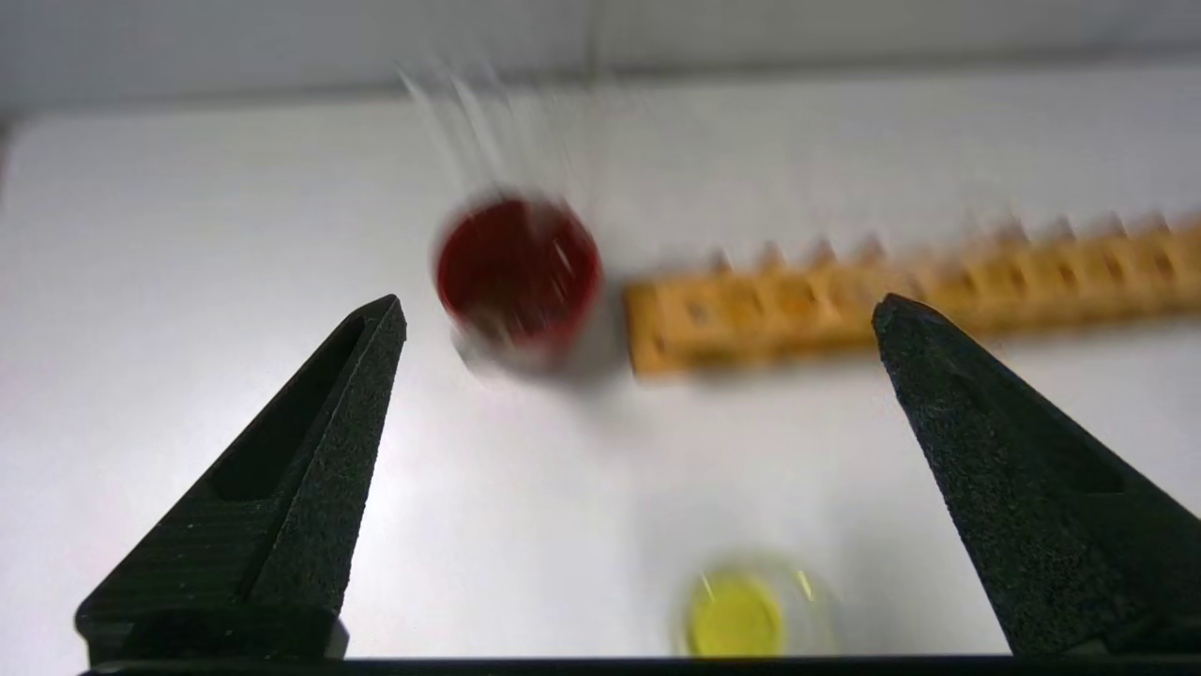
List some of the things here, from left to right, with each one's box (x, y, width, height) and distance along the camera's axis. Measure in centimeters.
clear container: [399, 67, 204, 304], 34.2 cm
red cup: [436, 196, 166, 171], 34.5 cm
wooden rack: [624, 214, 577, 161], 30.2 cm
clear container: [677, 553, 162, 104], 34.6 cm

